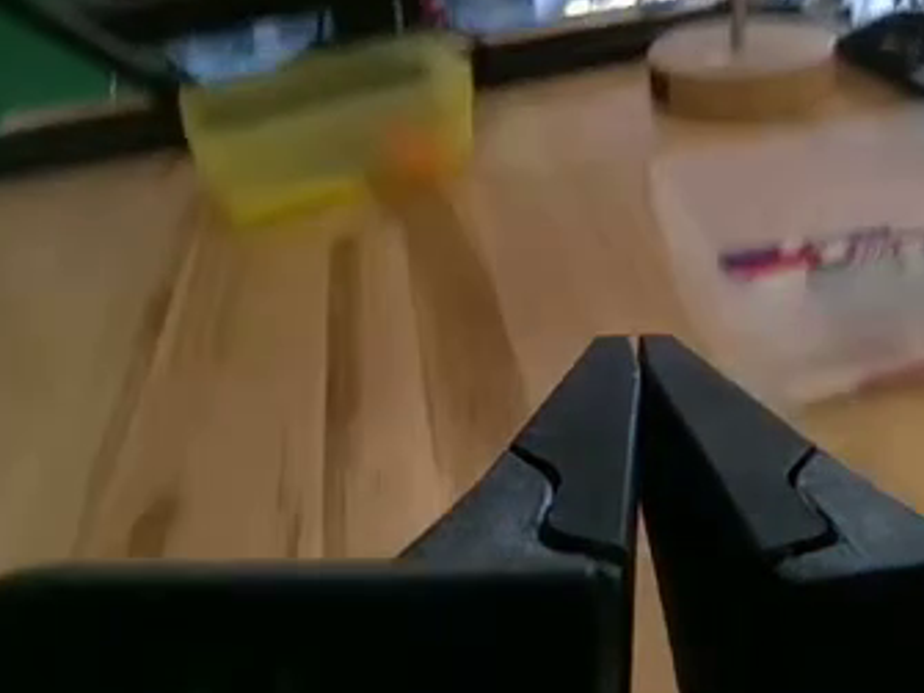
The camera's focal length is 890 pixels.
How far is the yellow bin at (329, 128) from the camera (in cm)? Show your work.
Actual size ≈ 17.7 cm
Opposite edges: (196, 162), (469, 93)
Size in pixels = √((469 - 196)² + (162 - 93)²) = 282 px
Depth = focal length × actual size / size in pixels = 890 × 17.7 / 282 = 55.9 cm
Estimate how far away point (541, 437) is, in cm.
7.6
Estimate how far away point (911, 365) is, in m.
0.356
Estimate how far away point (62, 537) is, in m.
0.342
